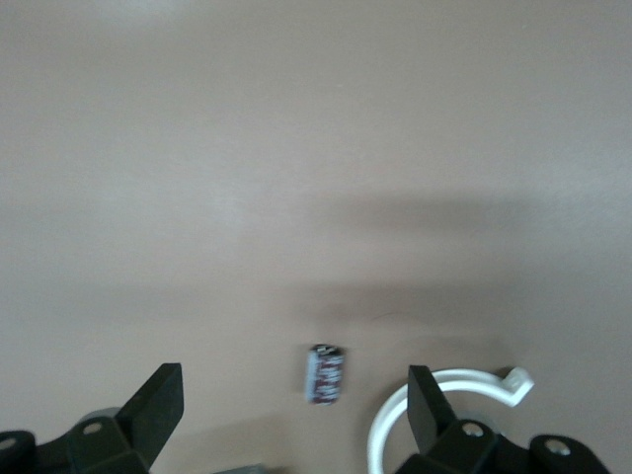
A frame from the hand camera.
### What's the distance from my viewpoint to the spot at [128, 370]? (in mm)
About 379 mm

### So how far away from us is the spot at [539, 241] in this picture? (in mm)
About 343 mm

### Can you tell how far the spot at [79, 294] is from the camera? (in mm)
About 375 mm

